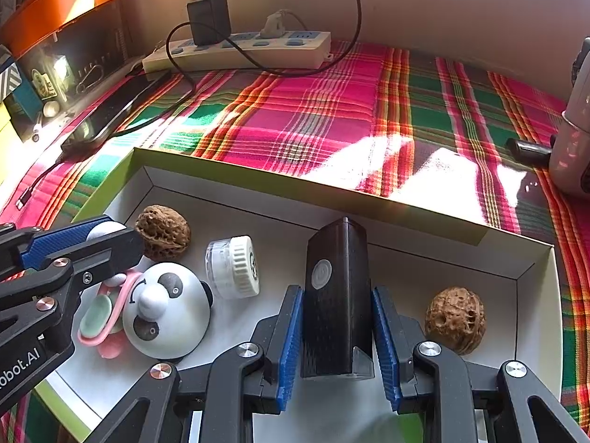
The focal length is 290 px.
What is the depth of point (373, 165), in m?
0.188
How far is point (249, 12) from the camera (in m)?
0.335
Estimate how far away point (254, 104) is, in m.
0.234
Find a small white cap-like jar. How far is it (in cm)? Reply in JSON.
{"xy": [231, 260], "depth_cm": 11.1}
